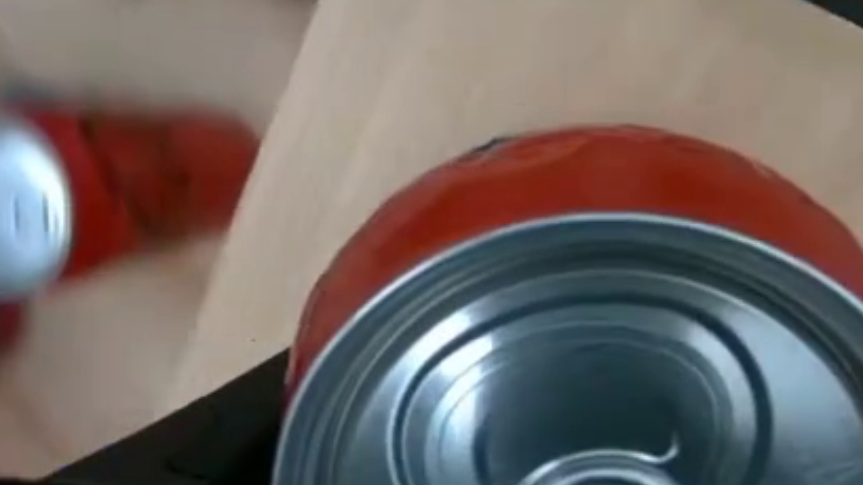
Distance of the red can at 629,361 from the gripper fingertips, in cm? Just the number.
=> 4.4
